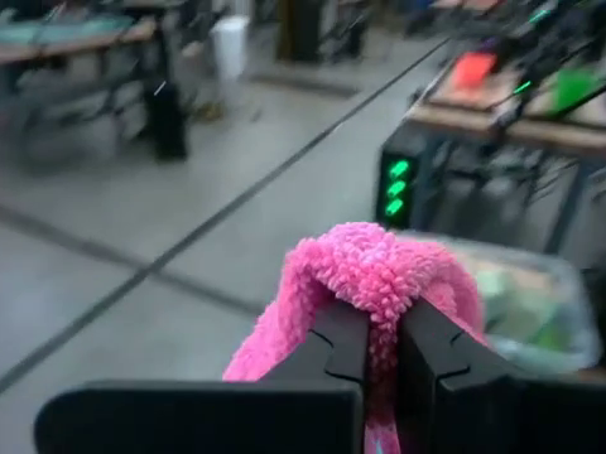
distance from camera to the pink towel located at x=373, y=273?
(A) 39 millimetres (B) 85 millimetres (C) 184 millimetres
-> B
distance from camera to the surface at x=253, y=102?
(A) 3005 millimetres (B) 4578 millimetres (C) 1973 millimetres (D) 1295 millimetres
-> B
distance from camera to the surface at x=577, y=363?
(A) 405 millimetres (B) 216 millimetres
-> A
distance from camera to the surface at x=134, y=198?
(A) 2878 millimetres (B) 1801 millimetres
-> A
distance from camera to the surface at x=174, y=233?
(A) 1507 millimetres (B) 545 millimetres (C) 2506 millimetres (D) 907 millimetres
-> C
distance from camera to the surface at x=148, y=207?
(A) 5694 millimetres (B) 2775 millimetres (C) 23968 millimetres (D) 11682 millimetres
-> B
